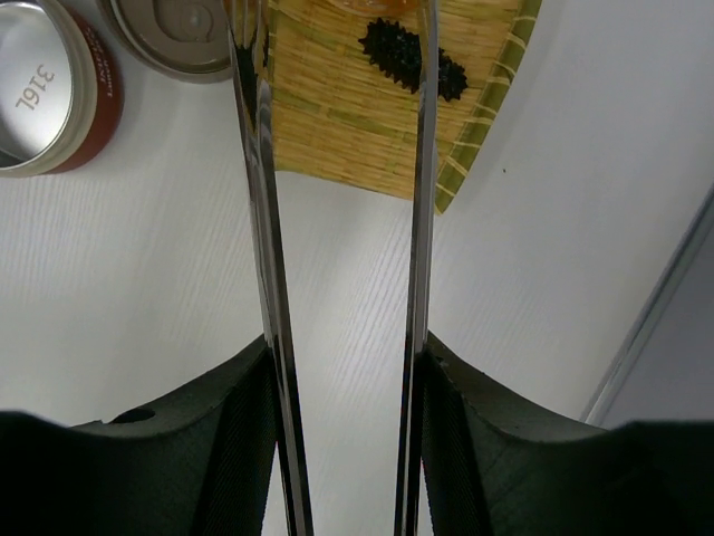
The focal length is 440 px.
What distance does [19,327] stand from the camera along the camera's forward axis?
0.34m

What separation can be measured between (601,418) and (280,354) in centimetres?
34.6

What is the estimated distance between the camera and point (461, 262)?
333 millimetres

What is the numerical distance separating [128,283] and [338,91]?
0.688ft

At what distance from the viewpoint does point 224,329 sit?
340 mm

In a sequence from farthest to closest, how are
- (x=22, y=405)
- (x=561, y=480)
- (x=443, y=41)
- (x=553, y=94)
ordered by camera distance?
(x=22, y=405), (x=553, y=94), (x=443, y=41), (x=561, y=480)

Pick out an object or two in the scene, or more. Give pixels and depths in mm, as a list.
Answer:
- yellow woven tray (335,123): 288 mm
- black elongated food (411,58): 276 mm

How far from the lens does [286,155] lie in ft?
0.94

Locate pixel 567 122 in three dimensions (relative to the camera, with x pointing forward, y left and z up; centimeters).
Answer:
(31.2, -15.1, 10.7)

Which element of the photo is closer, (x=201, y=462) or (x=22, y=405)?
(x=201, y=462)

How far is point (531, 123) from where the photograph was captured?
31.1 cm

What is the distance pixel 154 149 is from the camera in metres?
0.31

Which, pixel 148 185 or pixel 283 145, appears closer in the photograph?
pixel 283 145

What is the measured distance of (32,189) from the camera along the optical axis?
0.31 m

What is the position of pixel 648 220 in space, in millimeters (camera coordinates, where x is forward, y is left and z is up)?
(330, -222, 39)

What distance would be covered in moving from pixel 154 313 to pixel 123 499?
12.31 inches

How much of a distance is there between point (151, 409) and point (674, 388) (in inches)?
15.42

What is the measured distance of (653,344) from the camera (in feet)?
1.16
